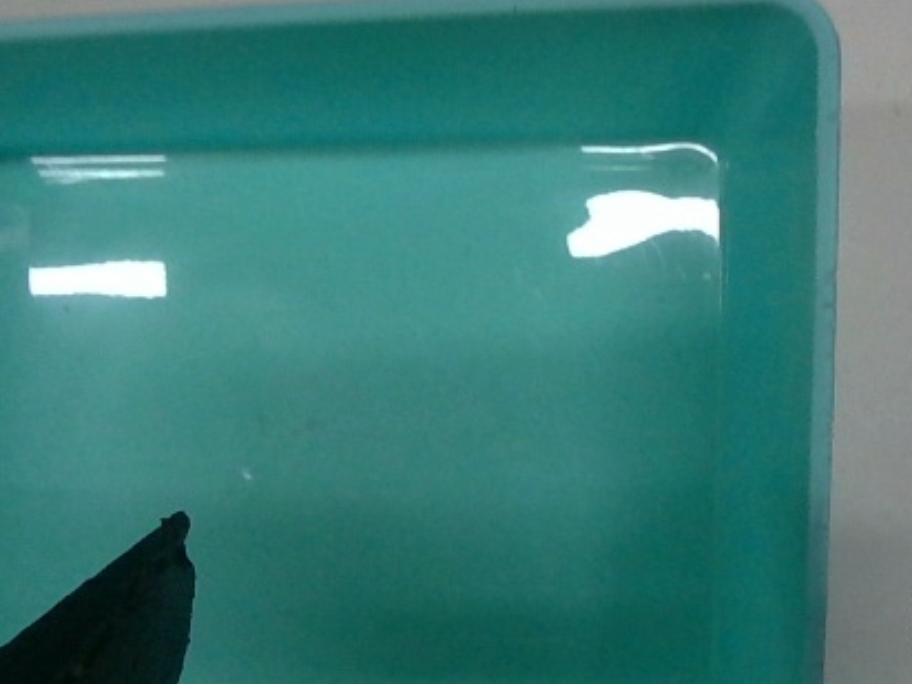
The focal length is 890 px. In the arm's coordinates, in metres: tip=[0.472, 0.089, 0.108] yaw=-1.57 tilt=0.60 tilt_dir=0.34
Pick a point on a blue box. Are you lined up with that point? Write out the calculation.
Blue box: pixel (328, 381)
Where the gripper would land if lowered vertically: (633, 452)
Error right in the picture: about -0.095 m
Error up in the picture: about 0.020 m
Picture right, in the arm's axes = (cos(yaw), sin(yaw)) = (cos(-1.57), sin(-1.57)) = (0.001, -1.000)
Picture up, in the arm's axes = (-sin(yaw), cos(yaw)) = (1.000, 0.001)
Move = error right * picture right + error up * picture up = -0.095 * (0.001, -1.000) + 0.020 * (1.000, 0.001) = (0.020, 0.095) m
Goal = tip + move = (0.472, 0.089) + (0.020, 0.095) = (0.492, 0.184) m
Distance to move = sqrt(0.020^2 + 0.095^2) = 0.097 m
Lined up (within 0.02 m)? 0.097 >= 0.02, so no
